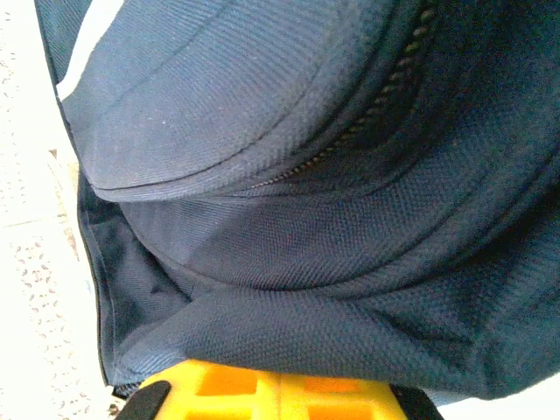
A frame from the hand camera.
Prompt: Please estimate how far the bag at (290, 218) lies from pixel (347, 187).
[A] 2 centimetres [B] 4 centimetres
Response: [A]

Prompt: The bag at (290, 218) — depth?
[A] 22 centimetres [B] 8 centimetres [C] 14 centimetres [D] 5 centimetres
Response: [B]

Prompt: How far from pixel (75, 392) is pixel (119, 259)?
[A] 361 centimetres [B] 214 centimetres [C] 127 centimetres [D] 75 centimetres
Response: [D]

